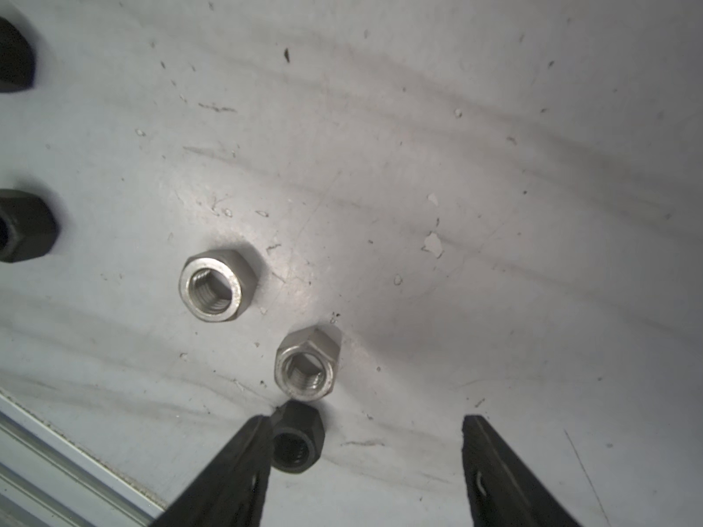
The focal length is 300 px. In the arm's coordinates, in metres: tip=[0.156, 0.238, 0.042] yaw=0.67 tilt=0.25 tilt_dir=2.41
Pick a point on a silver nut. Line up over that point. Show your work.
Silver nut: pixel (306, 363)
Spot straight below the gripper: (372, 379)
Offset right in the image ≈ -0.026 m
Offset up in the image ≈ 0.008 m
Image right, in the arm's axes = (cos(yaw), sin(yaw)) = (cos(0.67), sin(0.67)) = (0.784, 0.621)
Image up, in the arm's axes = (-sin(yaw), cos(yaw)) = (-0.621, 0.784)
Move = offset right * image right + offset up * image up = -0.026 * (0.784, 0.621) + 0.008 * (-0.621, 0.784) = (-0.025, -0.010) m
Target = tip + move = (0.156, 0.238) + (-0.025, -0.010) = (0.131, 0.228) m
Length of the move = sqrt((-0.025)^2 + (-0.010)^2) = 0.027 m
Lined up to begin with (within 0.02 m)? 0.027 >= 0.02, so no
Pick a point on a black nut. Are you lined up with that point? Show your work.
Black nut: pixel (296, 442)
Spot straight below the gripper: (372, 379)
Offset right in the image ≈ -0.031 m
Offset up in the image ≈ -0.024 m
Image right, in the arm's axes = (cos(yaw), sin(yaw)) = (cos(0.67), sin(0.67)) = (0.784, 0.621)
Image up, in the arm's axes = (-sin(yaw), cos(yaw)) = (-0.621, 0.784)
Move = offset right * image right + offset up * image up = -0.031 * (0.784, 0.621) + (-0.024) * (-0.621, 0.784) = (-0.009, -0.038) m
Target = tip + move = (0.156, 0.238) + (-0.009, -0.038) = (0.147, 0.200) m
Length of the move = sqrt((-0.009)^2 + (-0.038)^2) = 0.039 m
Lined up (within 0.02 m)? 0.039 >= 0.02, so no
